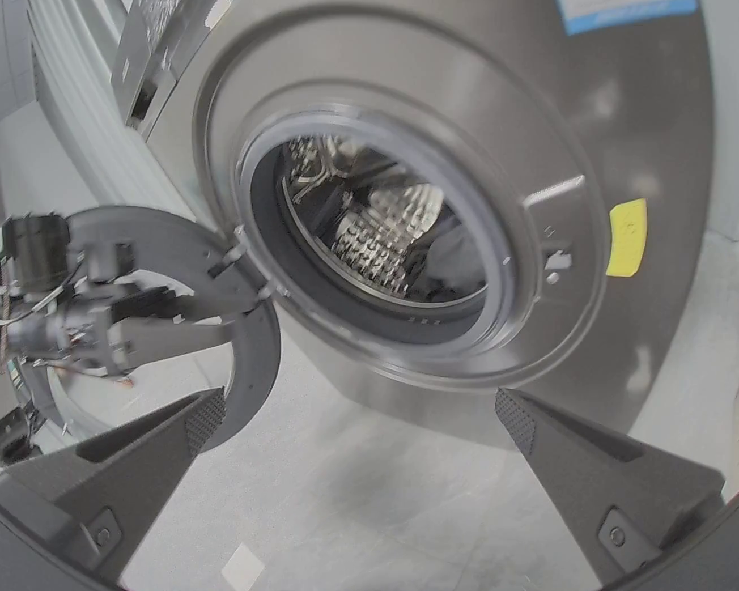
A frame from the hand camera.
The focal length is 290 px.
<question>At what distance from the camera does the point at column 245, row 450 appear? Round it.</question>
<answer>76 cm.</answer>
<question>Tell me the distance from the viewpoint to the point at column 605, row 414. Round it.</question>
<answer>28 cm.</answer>
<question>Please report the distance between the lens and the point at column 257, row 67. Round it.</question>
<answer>18 cm.</answer>
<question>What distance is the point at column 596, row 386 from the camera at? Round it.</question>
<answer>26 cm.</answer>
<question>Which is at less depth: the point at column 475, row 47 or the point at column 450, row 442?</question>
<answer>The point at column 475, row 47.</answer>
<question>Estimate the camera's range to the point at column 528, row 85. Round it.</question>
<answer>11 cm.</answer>
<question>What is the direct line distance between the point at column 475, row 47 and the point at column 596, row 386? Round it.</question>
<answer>32 cm.</answer>
